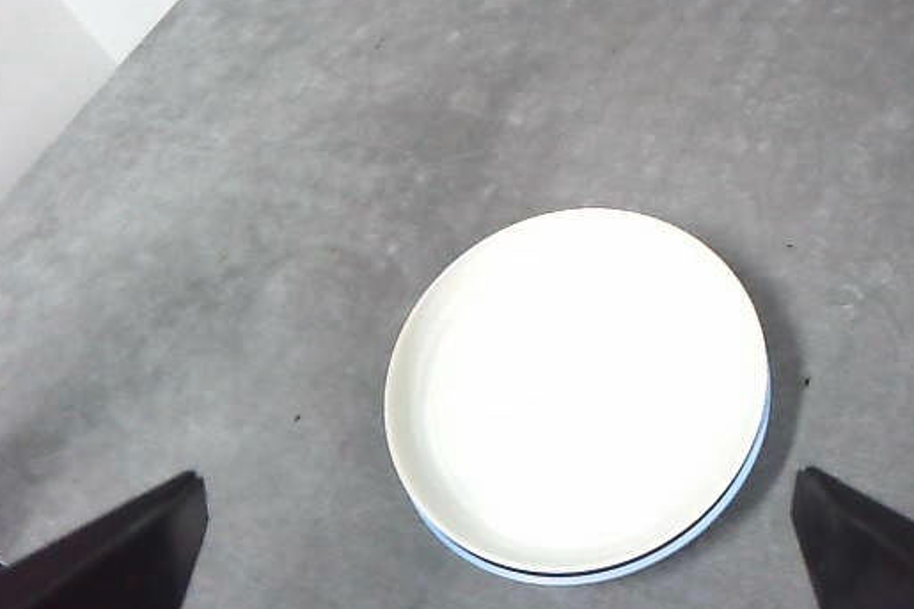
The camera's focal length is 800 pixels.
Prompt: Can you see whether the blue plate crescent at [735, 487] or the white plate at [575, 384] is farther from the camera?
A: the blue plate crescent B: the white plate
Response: B

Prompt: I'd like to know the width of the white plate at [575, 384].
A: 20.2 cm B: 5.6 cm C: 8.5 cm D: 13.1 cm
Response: A

